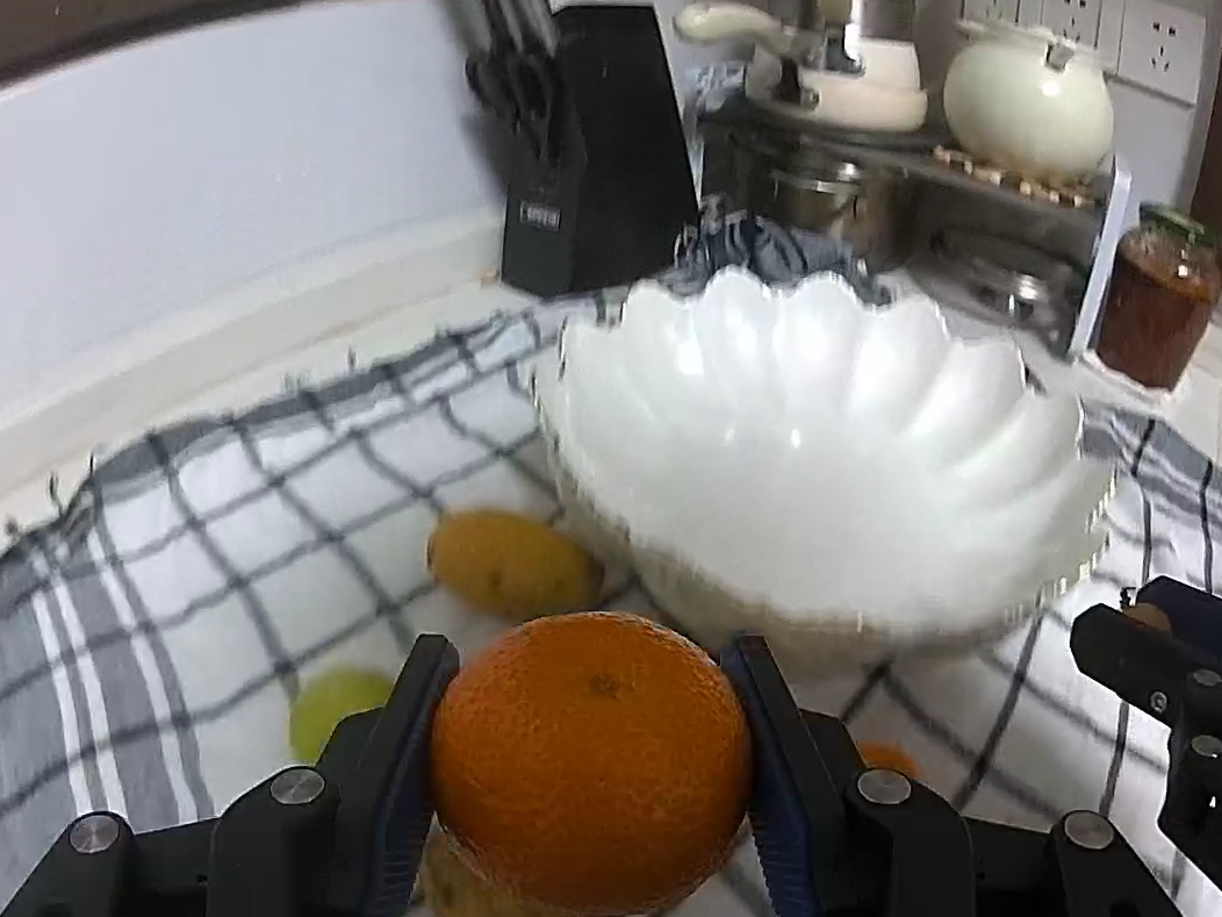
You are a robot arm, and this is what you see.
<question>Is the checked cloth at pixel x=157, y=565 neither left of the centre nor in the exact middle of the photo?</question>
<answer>no</answer>
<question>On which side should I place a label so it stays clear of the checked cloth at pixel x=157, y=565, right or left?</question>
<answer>right</answer>
